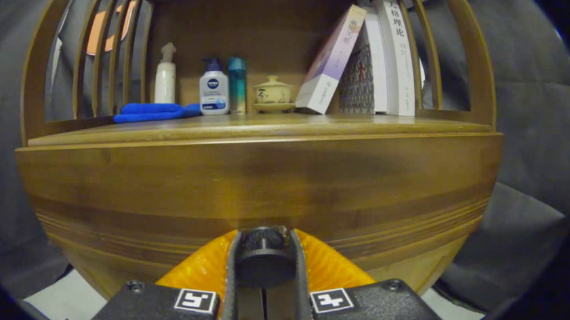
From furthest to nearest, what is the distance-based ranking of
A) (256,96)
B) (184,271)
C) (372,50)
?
(256,96)
(372,50)
(184,271)

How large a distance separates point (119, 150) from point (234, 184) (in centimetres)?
8.3

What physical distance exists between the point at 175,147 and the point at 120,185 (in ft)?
0.185

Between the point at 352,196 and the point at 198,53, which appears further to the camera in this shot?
the point at 198,53

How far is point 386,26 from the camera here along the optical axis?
0.932ft

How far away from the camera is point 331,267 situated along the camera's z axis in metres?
0.092

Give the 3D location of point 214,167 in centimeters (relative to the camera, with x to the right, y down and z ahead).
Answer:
(-4.2, 0.5, 12.6)

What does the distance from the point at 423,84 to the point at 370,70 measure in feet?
0.330

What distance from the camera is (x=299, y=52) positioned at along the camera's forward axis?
1.475 ft

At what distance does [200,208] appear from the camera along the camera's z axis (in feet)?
0.432

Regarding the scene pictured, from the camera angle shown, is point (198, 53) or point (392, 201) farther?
point (198, 53)

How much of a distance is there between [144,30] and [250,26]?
10.40 inches

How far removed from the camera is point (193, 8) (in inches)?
14.71

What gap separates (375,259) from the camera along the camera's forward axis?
6.47 inches

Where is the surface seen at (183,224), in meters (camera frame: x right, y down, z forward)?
(-0.069, 0.052, 0.133)

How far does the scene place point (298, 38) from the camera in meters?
0.438

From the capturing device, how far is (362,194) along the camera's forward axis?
14.3cm

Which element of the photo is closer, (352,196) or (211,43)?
(352,196)

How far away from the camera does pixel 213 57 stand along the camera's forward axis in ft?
1.402

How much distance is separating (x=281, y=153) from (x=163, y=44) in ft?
1.649

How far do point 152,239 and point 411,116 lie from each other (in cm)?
39.4

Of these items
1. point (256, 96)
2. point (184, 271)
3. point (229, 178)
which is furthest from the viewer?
point (256, 96)

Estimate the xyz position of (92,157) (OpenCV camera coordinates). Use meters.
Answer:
(-0.138, 0.000, 0.111)
